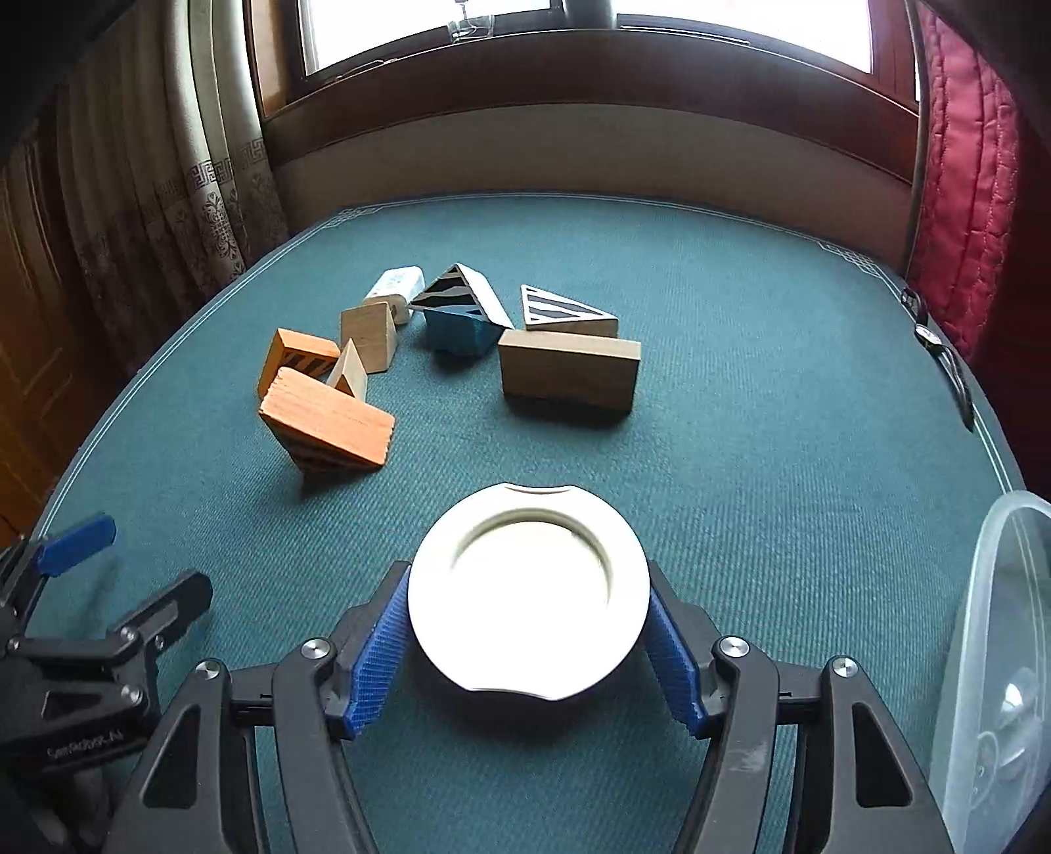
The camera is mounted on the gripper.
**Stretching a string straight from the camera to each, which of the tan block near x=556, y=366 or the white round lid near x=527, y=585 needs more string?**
The tan block

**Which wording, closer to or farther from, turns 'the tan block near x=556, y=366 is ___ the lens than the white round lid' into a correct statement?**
Farther from

